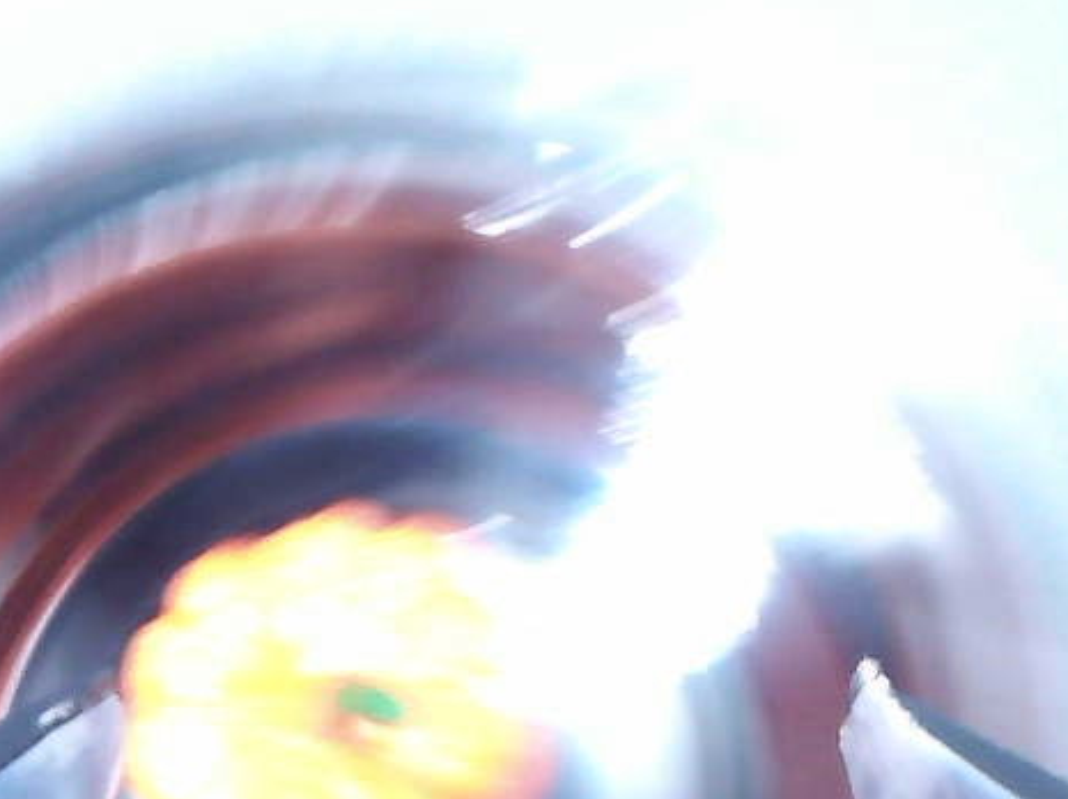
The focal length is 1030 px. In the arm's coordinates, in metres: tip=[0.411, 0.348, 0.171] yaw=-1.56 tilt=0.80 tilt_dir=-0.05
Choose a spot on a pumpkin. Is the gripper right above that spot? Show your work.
Pumpkin: at (327, 758)
Going straight down, the gripper lands at: (458, 790)
Error right in the image: about -0.026 m
Error up in the image: about 0.005 m
Image right, in the arm's axes = (cos(yaw), sin(yaw)) = (cos(-1.56), sin(-1.56)) = (0.011, -1.000)
Image up, in the arm's axes = (-sin(yaw), cos(yaw)) = (1.000, 0.011)
Move = error right * image right + error up * image up = -0.026 * (0.011, -1.000) + 0.005 * (1.000, 0.011) = (0.005, 0.026) m
Goal = tip + move = (0.411, 0.348) + (0.005, 0.026) = (0.416, 0.374) m
Distance to move = sqrt(0.005^2 + 0.026^2) = 0.026 m
Lined up (within 0.02 m)? 0.026 >= 0.02, so no
